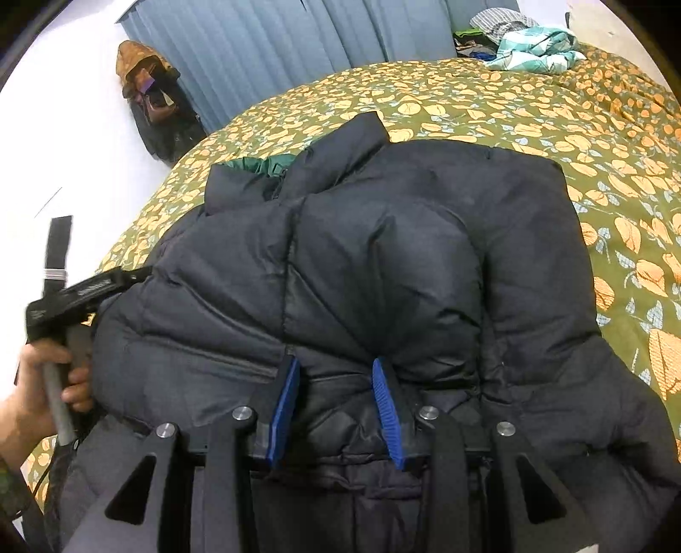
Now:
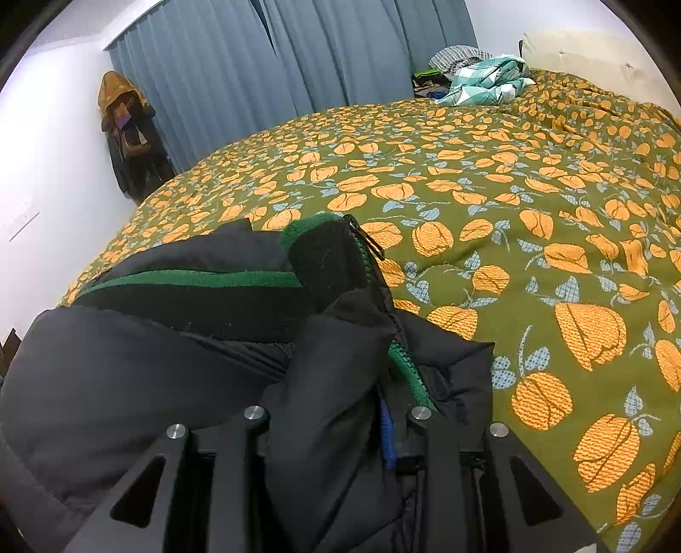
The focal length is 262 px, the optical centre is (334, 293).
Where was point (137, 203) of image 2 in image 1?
[169, 165]
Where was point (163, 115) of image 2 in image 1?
[188, 77]
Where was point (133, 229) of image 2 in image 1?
[169, 192]
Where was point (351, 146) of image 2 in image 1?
[416, 106]
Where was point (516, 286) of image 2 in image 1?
[619, 304]
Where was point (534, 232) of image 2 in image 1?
[627, 245]
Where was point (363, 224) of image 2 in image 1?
hidden
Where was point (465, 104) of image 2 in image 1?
[517, 69]
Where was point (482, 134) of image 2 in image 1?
[547, 108]
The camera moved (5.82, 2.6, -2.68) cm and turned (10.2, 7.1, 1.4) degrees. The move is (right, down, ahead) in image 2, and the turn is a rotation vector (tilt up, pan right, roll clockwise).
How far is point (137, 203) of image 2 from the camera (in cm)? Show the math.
Same point in image 1: (169, 165)
Lens distortion: too large to triangulate
Estimated depth ≈ 187.0 cm
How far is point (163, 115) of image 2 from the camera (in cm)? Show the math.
Same point in image 1: (188, 77)
Lens distortion: too large to triangulate
Estimated depth ≈ 164.8 cm
